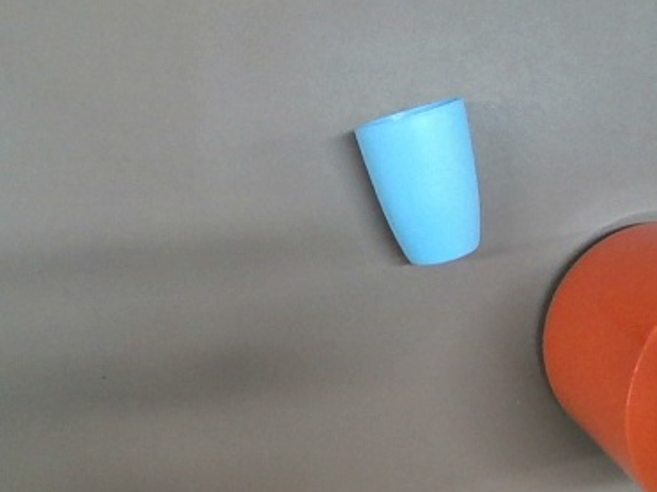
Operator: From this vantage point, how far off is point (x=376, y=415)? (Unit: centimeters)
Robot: 55.2 centimeters
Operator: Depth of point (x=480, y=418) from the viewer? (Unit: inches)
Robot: 21.7 inches
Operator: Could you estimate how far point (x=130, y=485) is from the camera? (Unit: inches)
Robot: 22.3 inches
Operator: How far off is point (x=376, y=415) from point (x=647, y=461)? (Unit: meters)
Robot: 0.233 meters
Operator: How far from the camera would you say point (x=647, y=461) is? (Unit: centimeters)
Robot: 36.4 centimeters
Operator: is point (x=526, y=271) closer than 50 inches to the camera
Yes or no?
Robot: yes
